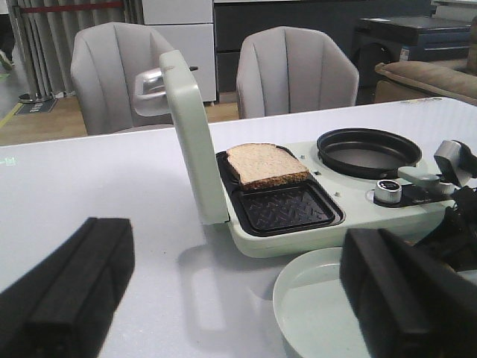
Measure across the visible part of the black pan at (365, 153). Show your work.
True span ≈ 16.5 cm
Edge pixels: (318, 153), (421, 153)
Span in the image = 421 - 318 = 103 px
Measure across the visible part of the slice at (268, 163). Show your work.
True span ≈ 10.5 cm
Edge pixels: (232, 169), (296, 159)
Span in the image = √((296 - 232)² + (169 - 159)²) = 65 px
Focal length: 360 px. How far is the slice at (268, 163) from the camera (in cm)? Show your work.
Distance from the camera = focal length · true span / span in the image = 360 · 10.5 / 65 = 58.2 cm
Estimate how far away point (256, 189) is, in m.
0.528
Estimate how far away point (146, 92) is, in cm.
42.5
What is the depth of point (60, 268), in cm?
7.8
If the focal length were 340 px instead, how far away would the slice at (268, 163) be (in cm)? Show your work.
Distance from the camera = focal length · true span / span in the image = 340 · 10.5 / 65 = 54.9 cm
